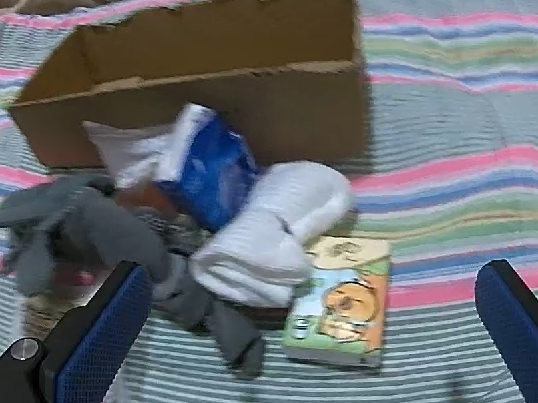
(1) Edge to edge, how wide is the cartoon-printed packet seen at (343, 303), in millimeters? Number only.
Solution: 44
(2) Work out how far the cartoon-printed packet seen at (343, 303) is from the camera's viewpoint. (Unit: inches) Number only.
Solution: 7.3
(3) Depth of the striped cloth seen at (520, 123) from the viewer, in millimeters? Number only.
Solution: 268
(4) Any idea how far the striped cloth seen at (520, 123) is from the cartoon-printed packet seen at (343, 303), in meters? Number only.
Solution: 0.182
